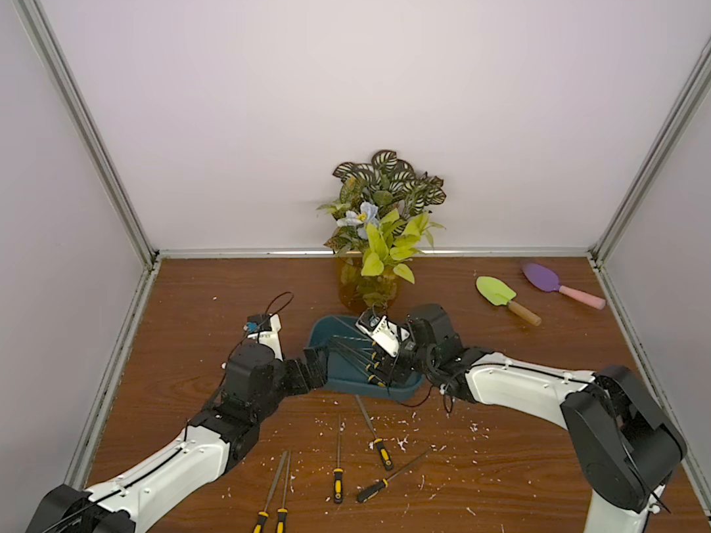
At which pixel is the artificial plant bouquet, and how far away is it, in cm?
(383, 205), 105.8 cm
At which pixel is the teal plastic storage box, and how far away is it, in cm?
(347, 352), 104.2 cm
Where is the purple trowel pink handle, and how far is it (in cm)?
(537, 274), 118.9 cm
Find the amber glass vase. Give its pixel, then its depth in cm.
(370, 293), 111.4 cm
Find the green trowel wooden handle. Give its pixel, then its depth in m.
(495, 289), 1.166 m
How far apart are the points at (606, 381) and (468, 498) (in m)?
0.416
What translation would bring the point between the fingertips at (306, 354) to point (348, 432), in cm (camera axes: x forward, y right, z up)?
5.8, 7.7, -16.0
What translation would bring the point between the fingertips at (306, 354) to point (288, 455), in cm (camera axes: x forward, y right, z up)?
2.2, -3.7, -19.3
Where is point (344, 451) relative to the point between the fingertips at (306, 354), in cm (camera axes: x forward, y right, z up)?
2.4, 6.9, -18.5
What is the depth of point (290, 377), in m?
0.778
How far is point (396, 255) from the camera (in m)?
0.938
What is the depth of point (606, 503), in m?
0.523
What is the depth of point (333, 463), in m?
0.889
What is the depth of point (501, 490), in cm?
86.0
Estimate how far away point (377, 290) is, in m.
1.100
